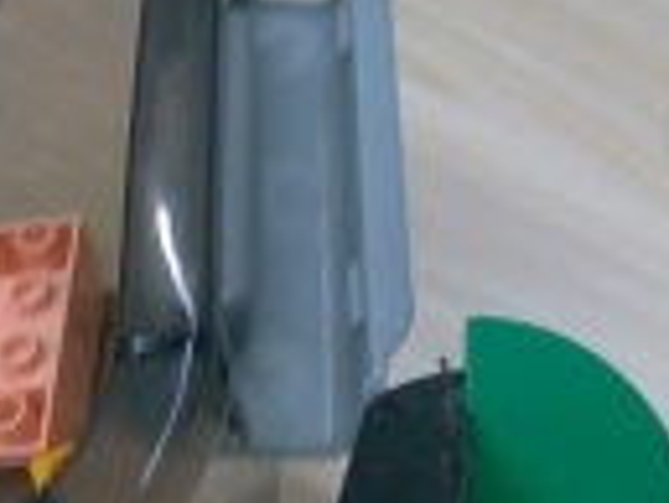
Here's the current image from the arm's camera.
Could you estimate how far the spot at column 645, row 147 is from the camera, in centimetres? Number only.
30
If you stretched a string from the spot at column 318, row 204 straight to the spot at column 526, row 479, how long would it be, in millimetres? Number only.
87
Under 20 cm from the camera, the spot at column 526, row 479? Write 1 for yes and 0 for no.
1
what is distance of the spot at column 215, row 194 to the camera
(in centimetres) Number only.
14
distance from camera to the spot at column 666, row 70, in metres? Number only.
0.32
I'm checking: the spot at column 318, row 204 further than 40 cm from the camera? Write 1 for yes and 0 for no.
0
